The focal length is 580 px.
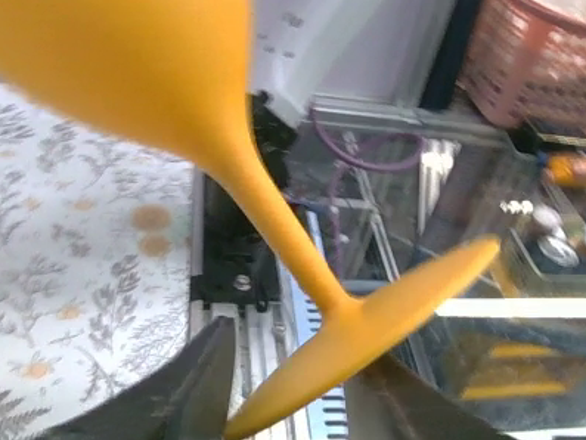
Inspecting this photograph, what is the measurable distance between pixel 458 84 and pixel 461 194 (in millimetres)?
219

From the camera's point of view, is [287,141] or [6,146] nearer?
[287,141]

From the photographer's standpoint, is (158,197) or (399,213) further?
(399,213)

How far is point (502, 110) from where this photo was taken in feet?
2.72

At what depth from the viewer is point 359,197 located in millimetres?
659

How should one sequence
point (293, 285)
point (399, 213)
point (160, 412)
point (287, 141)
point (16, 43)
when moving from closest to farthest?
point (160, 412), point (16, 43), point (287, 141), point (293, 285), point (399, 213)

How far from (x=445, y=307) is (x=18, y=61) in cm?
48.6

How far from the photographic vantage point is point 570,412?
18.65 inches

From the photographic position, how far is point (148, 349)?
1.470ft

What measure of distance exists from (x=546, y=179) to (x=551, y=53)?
164mm

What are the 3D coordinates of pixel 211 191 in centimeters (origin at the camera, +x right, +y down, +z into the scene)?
(-7.9, -2.7, 56.2)

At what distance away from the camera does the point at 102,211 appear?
0.56 metres

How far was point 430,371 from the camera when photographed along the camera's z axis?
1.582 feet

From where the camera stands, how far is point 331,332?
12.5 centimetres

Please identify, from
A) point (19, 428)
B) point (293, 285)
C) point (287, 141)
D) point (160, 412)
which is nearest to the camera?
point (160, 412)

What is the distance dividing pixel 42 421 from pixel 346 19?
1.235ft

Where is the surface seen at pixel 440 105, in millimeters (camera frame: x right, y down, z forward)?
(218, -168, 857)

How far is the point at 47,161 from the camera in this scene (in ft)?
2.00

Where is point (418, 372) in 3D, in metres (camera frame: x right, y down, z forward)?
(0.107, 0.130, 0.480)

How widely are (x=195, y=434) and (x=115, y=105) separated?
7.0 centimetres

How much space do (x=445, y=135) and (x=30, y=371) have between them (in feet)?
2.01

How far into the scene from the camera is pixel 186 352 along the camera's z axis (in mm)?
115

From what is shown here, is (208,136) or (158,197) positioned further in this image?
(158,197)
